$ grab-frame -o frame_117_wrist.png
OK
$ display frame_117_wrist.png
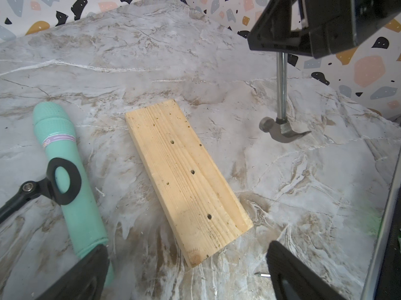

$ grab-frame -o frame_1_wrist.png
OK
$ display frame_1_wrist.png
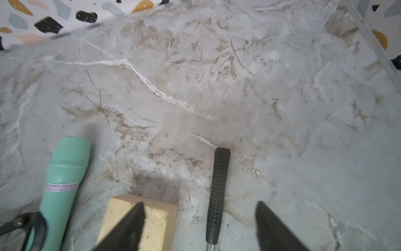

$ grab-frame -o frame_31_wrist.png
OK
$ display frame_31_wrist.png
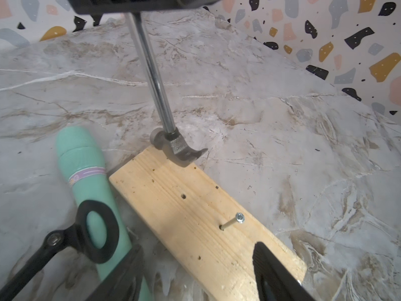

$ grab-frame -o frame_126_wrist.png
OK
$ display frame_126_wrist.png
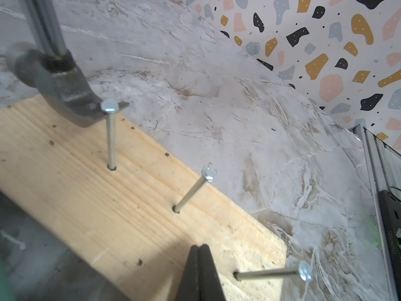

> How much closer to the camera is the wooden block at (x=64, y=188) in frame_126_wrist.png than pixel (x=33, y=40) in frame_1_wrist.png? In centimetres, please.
28.6
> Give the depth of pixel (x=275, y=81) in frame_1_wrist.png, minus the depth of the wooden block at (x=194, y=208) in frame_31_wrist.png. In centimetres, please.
6.5
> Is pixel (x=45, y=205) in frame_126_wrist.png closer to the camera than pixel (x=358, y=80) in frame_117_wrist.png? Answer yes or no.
Yes
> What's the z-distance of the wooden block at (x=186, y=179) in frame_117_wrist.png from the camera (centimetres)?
19.8
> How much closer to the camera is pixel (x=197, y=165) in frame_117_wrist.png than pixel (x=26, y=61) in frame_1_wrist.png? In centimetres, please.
13.2
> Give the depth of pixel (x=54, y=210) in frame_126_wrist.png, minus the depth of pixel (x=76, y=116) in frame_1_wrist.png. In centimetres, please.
-18.8
